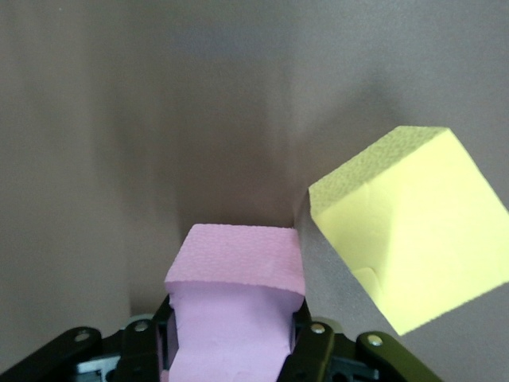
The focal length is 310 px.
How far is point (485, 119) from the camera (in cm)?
15.8
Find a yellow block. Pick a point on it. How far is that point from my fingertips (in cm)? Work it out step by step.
Where the fingertips would meet: at (237, 310), depth ≈ 16.4 cm
Yellow block: at (410, 214), depth ≈ 11.7 cm
Ahead = object depth - fingertip depth = 11.7 - 16.4 = -4.7 cm
Right of the fingertips ≈ 6.9 cm
Down from the fingertips ≈ -5.5 cm
Straight-line distance = √(ahead² + right² + down²) = √((-4.7)² + 6.9² + (-5.5)²) = 10.0 cm
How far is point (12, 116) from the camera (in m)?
0.194
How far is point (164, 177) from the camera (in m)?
0.189
